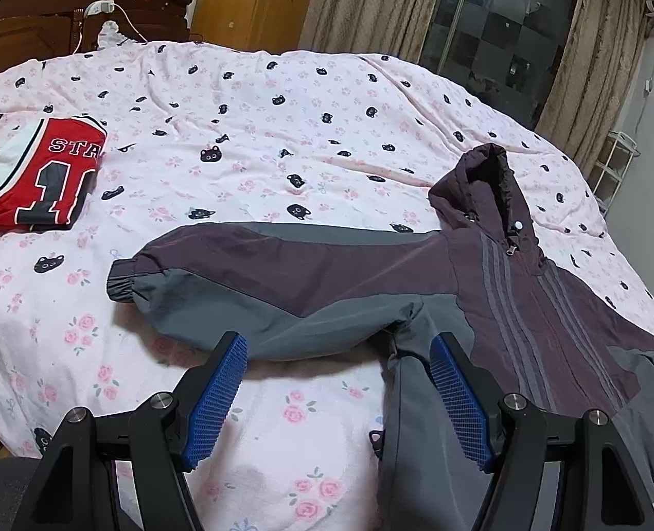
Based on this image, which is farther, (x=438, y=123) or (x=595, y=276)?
(x=438, y=123)

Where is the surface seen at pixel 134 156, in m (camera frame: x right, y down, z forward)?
(-0.281, -0.155, 0.375)

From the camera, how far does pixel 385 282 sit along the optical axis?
243 millimetres

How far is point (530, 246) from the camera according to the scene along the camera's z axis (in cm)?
38.0

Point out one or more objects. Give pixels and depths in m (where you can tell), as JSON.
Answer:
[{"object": "pink cat-print bedsheet", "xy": [241, 124], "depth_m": 0.612}, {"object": "dark wooden headboard", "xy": [25, 27]}, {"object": "white rack", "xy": [617, 165]}, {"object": "folded red jersey", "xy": [40, 181]}]

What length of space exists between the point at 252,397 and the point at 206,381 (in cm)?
9.4

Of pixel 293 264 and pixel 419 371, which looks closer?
pixel 419 371

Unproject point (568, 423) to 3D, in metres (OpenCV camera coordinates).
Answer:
(0.067, 0.045, 0.060)

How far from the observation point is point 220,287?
0.591 feet

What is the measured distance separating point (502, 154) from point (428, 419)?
44.8cm

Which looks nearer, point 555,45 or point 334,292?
point 334,292

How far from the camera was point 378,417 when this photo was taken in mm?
172

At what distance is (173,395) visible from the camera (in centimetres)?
7.4

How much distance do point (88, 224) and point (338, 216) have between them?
284mm

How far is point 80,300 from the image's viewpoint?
0.175m

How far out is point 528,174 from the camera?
0.749 m

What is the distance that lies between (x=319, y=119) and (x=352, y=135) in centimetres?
9.1

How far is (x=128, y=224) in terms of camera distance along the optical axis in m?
0.255
